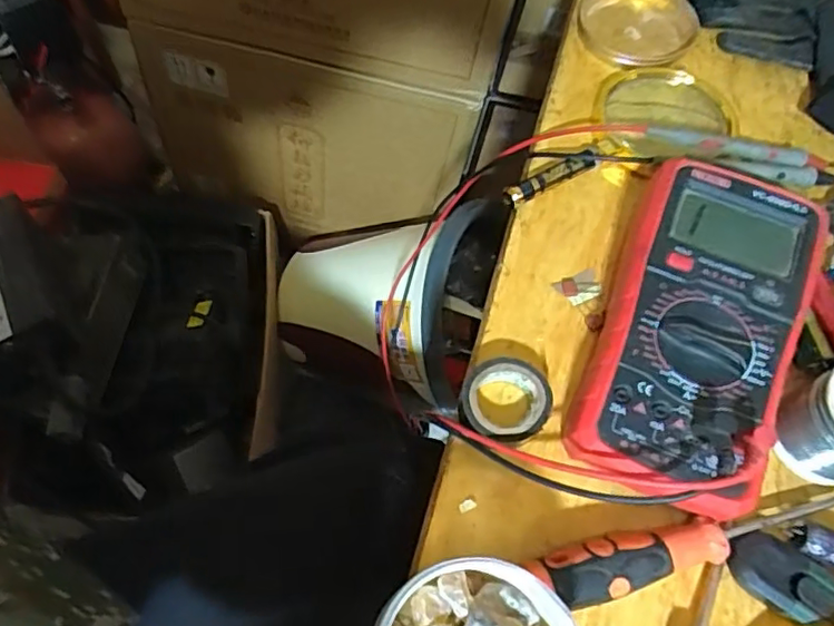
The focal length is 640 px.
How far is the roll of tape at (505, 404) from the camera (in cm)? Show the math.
Edges: (459, 399), (552, 399)
Real size ≈ 4.9 cm
Size in pixels = 552 - 459 = 93 px
Distance from the camera = focal length × real size / size in pixels = 640 × 4.9 / 93 = 33.7 cm
